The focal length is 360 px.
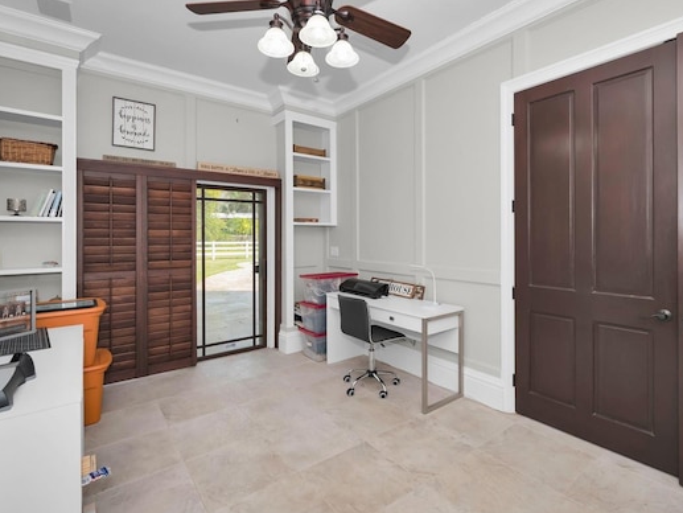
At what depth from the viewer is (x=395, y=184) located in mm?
3854

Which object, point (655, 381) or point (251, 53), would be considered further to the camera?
point (251, 53)

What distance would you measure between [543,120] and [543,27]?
67 centimetres

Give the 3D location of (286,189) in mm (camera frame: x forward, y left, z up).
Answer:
(4332, 652, 795)

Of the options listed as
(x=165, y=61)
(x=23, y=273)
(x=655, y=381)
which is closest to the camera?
(x=655, y=381)

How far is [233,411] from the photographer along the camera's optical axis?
9.59 ft

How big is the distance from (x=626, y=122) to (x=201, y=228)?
3.94 metres

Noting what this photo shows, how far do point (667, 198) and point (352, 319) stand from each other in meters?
2.35

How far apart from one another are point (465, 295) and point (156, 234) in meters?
3.02

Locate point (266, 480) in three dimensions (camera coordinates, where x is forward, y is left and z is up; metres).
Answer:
(2.11, 0.43, -1.29)

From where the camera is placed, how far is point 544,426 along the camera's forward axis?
260cm

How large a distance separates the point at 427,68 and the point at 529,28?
0.96 metres

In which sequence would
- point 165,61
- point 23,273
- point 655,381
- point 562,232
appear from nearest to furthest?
point 655,381 → point 562,232 → point 23,273 → point 165,61

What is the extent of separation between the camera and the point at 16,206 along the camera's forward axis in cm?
300

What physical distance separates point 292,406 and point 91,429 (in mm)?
1441

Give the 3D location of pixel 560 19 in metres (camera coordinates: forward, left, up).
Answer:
(2.46, -1.53, 1.65)

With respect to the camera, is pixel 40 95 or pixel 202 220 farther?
pixel 202 220

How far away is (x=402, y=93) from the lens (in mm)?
3725

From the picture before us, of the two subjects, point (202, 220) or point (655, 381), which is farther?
point (202, 220)

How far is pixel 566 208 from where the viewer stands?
2.47 meters

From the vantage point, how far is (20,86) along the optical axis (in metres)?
3.16

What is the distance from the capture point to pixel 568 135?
244 centimetres

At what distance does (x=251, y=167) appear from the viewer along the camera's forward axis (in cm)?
445
